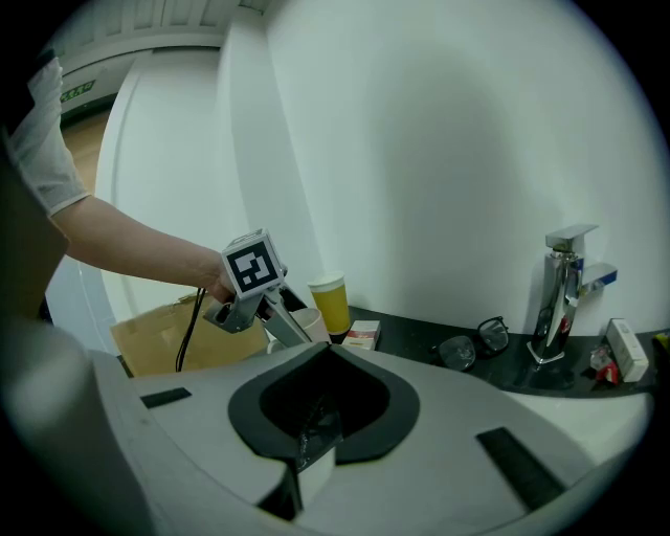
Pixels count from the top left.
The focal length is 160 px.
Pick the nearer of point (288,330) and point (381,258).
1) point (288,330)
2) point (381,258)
1
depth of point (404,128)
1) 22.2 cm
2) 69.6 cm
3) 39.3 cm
1
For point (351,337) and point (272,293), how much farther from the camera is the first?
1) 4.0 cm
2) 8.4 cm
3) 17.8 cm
2
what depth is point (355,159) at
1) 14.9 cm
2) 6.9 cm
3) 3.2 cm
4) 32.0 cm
4
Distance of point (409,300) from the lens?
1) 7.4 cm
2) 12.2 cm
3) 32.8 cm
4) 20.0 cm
3
